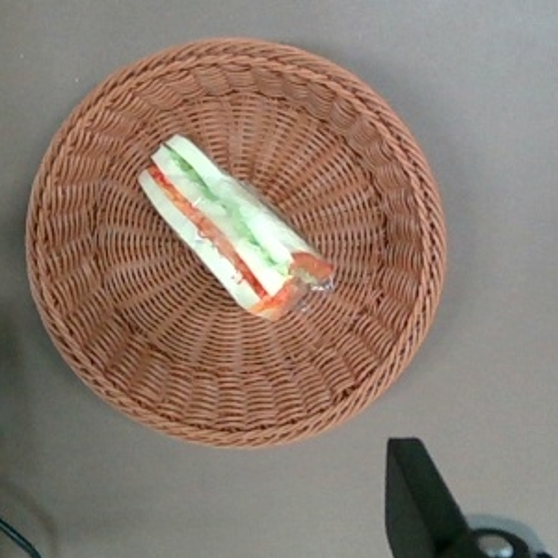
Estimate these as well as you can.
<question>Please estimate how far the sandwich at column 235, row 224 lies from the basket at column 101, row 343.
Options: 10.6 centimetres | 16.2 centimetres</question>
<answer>16.2 centimetres</answer>
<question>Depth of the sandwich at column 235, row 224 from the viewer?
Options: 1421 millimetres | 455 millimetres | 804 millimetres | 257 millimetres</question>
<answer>455 millimetres</answer>
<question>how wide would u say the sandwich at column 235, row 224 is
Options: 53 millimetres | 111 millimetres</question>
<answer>53 millimetres</answer>
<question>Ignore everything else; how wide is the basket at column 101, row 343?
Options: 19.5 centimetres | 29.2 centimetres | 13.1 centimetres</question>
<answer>29.2 centimetres</answer>
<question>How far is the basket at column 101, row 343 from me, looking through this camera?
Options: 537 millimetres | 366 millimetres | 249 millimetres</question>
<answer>537 millimetres</answer>
